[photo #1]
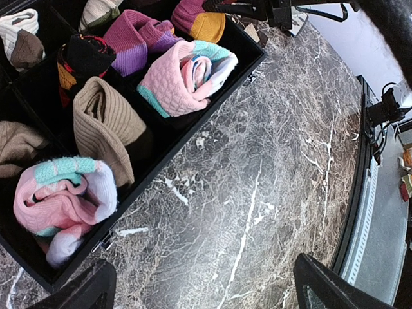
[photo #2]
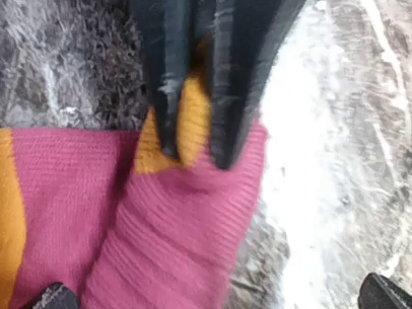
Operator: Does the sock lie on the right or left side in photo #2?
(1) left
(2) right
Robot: 1
